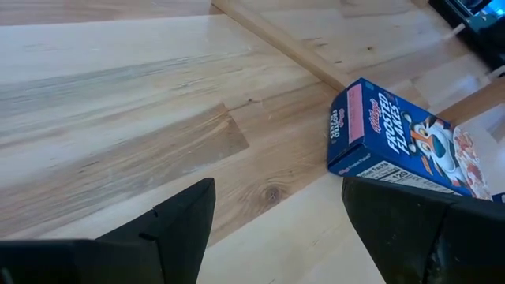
the blue cereal box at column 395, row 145 observed depth = 18 cm
the blue cereal box lateral side relative to the gripper = Right
